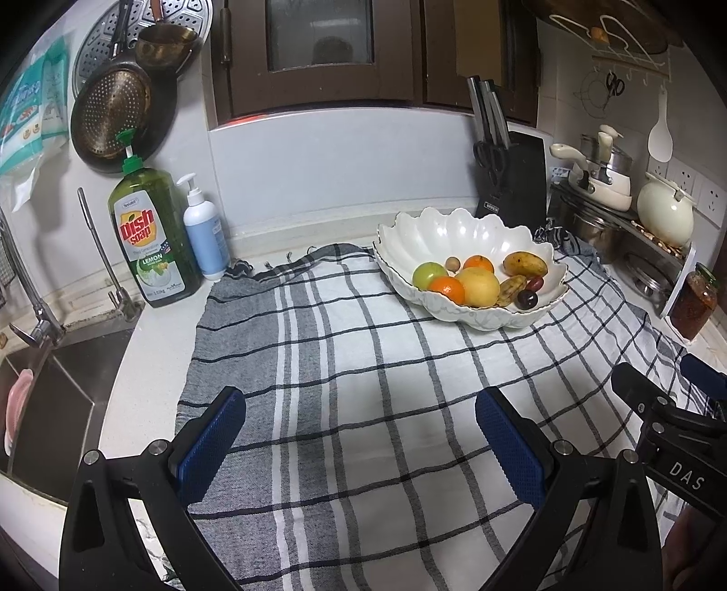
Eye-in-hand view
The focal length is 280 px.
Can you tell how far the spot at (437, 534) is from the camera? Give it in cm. 15.8 centimeters
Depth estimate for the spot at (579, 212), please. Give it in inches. 17.7 inches
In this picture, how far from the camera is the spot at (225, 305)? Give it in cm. 37.8 centimeters
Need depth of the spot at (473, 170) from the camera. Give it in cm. 51.6 centimeters
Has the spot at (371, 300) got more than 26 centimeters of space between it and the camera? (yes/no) yes
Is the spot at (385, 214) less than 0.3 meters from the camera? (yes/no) no
